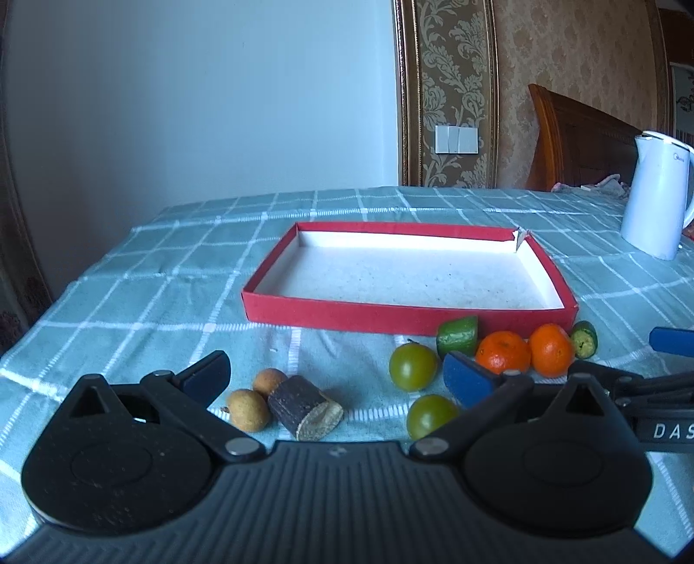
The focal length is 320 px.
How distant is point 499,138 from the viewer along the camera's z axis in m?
0.933

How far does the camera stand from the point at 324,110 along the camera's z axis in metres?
0.823

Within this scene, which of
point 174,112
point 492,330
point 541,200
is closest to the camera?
point 492,330

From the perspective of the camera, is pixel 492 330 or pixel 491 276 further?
pixel 491 276

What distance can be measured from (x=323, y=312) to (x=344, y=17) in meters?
0.881

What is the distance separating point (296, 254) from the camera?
406mm

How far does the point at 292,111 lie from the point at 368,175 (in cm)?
29.9

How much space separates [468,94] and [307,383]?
0.999m

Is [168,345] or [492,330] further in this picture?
[168,345]

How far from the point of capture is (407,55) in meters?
0.729

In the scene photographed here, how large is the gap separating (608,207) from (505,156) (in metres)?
0.502

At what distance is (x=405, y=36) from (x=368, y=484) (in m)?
0.970

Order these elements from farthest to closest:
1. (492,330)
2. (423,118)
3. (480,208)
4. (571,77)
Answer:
(571,77)
(423,118)
(480,208)
(492,330)

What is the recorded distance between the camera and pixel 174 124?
0.717 meters

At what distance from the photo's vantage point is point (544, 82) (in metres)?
0.940

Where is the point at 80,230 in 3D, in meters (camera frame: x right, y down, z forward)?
(-0.768, -0.135, 0.731)

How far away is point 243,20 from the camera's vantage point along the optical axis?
2.101ft

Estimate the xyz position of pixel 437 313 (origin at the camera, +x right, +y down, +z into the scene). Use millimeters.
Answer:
(78, 30, 244)

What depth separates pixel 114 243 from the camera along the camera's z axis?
0.790 metres

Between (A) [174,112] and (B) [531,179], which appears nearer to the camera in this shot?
(A) [174,112]

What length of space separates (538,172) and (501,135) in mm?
214

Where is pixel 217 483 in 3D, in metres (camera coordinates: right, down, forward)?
(-0.022, 0.038, 0.047)

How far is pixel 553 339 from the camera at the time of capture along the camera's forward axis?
0.196 meters
